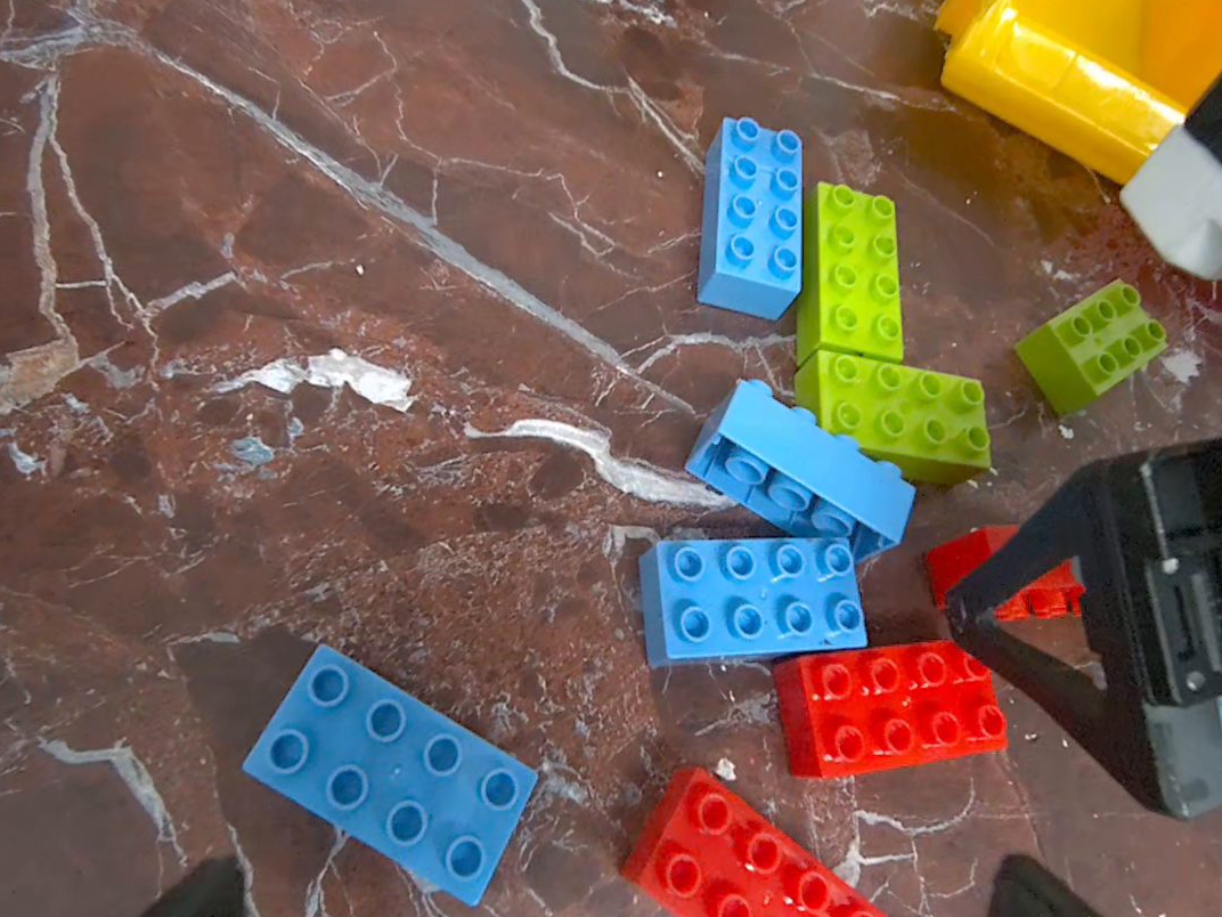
### To widen the gap between the blue brick at pixel (363, 755) and the red lego at pixel (721, 869) by nudging only the red lego at pixel (721, 869), which side of the red lego at pixel (721, 869) do you touch, right or left, in the camera's view?
left

### With a horizontal ruler's zero at the left edge of the photo, which has the smaller reading, the blue brick at pixel (363, 755) or the blue lego at pixel (735, 599)?
the blue brick

### Printing this photo line by line beginning at the top, would the blue lego at pixel (735, 599) start printing later than the red lego at pixel (721, 869)?
no

### If this image loads line by line from the bottom up, which of the red lego at pixel (721, 869) or the blue lego at pixel (735, 599) appears on screen first?
the red lego

